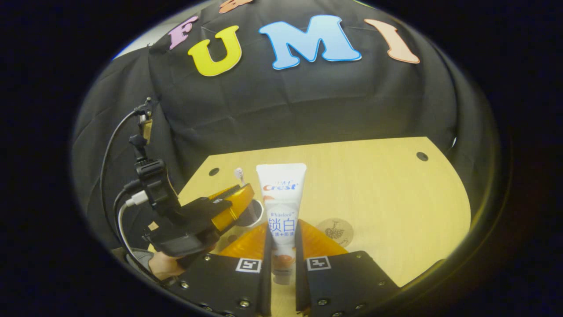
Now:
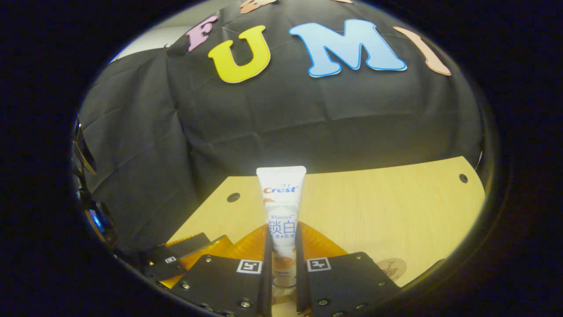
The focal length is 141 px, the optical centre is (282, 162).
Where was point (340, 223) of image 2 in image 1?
hidden
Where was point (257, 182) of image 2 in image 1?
[232, 157]
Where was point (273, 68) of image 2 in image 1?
[244, 62]
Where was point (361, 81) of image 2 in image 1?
[317, 71]
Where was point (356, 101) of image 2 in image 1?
[312, 87]
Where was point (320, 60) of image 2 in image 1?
[282, 55]
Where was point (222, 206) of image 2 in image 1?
[205, 180]
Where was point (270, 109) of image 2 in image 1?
[241, 96]
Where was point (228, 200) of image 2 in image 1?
[210, 174]
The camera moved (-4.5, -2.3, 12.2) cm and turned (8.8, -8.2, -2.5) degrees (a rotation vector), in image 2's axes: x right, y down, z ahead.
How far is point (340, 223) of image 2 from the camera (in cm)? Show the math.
Match in image 1: hidden, so can't triangulate
Depth: about 27.5 cm
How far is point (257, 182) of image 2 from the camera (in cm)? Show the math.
Match in image 1: (232, 157)
Lens distortion: small
With the camera's turn undone = (232, 157) rotated by (-8.8, 8.2, 2.5) degrees = (253, 177)
Parallax in y = 177 - 182 = -5 px, too small to triangulate
Depth: about 52.8 cm
